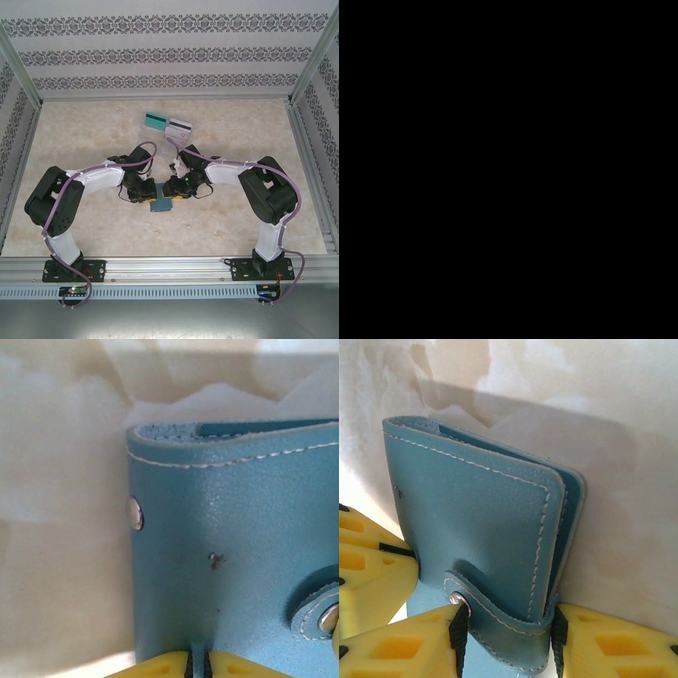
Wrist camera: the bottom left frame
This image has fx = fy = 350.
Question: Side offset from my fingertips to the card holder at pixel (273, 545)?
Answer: 16mm right

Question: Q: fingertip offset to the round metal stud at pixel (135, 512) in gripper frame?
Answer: 13mm left / 45mm up / 2mm back

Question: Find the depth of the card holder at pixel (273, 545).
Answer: about 78mm

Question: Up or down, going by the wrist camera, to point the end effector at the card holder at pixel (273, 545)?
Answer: up

